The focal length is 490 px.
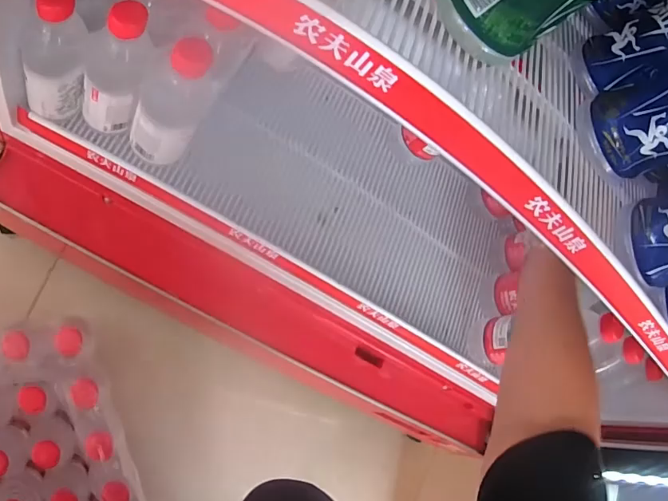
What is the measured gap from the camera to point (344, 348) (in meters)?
0.659

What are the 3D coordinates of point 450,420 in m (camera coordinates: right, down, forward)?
(0.184, 0.250, 0.700)

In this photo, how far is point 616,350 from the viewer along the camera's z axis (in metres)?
0.516

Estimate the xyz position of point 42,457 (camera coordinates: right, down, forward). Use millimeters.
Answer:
(-312, 226, 432)

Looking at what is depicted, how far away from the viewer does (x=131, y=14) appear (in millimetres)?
329

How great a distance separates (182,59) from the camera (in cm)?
34.6

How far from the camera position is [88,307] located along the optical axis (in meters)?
0.719

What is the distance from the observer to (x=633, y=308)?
0.348 metres

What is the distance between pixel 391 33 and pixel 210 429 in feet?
2.144

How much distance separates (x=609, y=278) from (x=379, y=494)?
0.694 m

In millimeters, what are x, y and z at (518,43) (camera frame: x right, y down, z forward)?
(121, -130, 276)

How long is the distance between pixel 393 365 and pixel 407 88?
0.491 metres

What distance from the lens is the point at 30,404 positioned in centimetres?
43.1

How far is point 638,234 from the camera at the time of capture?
32.7 cm

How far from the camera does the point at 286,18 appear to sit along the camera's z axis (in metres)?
0.231

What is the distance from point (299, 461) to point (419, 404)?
26.3 centimetres
